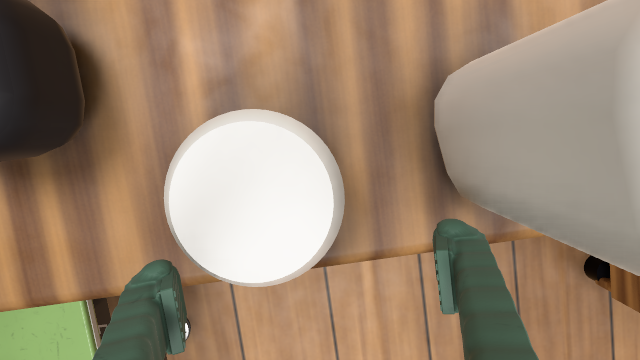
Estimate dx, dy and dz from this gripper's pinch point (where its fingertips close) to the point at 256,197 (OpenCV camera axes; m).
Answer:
(-0.023, -0.045, -0.044)

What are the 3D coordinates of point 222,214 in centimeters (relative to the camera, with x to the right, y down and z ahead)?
(-4.5, 1.6, 18.4)

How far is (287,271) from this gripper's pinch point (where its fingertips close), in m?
0.04

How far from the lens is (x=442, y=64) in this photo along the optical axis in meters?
0.26

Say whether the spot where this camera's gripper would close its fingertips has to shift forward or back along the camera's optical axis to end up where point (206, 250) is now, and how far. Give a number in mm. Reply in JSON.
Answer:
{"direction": "back", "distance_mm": 42}

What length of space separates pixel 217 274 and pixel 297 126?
3.12 inches

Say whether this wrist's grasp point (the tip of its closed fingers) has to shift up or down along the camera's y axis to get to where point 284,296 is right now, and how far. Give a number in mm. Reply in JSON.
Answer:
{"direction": "down", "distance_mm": 267}

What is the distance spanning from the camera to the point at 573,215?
0.12m

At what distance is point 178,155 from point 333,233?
0.08 meters

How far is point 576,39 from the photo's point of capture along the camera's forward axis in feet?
0.38

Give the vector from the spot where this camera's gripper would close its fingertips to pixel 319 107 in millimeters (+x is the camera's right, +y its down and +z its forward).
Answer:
(6, -101, 35)

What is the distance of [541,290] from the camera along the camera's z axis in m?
1.10

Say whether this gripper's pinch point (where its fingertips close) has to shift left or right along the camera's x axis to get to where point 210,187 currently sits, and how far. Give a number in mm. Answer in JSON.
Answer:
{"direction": "left", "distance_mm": 44}

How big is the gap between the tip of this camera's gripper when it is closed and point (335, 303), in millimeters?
916

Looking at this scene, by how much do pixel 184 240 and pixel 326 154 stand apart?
0.08 meters

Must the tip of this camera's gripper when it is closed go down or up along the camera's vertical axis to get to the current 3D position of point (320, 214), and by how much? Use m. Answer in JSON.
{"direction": "up", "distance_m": 0.037}

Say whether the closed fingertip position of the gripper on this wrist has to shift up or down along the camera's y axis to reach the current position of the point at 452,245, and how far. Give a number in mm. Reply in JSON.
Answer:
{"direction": "up", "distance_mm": 21}

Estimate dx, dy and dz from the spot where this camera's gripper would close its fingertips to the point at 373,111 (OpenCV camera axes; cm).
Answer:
(4.2, -9.9, 3.6)

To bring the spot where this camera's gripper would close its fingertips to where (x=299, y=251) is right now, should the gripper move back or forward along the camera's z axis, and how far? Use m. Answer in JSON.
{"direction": "back", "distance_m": 0.041}

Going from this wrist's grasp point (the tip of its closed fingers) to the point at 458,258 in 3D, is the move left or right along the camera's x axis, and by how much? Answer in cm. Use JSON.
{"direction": "right", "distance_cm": 6.9}
